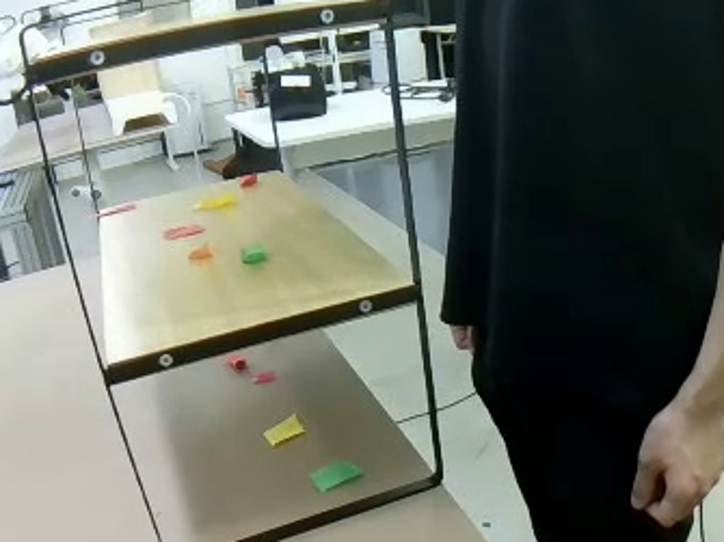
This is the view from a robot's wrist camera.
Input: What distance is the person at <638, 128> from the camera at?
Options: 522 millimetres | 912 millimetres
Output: 522 millimetres
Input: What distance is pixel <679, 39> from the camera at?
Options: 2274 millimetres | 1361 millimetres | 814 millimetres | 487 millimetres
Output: 487 millimetres
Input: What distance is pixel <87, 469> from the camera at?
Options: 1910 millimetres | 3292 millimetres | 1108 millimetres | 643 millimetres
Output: 643 millimetres
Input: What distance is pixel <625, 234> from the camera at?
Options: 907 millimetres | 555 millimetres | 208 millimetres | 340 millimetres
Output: 555 millimetres
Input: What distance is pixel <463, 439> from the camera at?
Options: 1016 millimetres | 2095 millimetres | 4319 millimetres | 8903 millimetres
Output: 2095 millimetres
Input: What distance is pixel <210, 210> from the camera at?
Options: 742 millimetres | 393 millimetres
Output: 742 millimetres
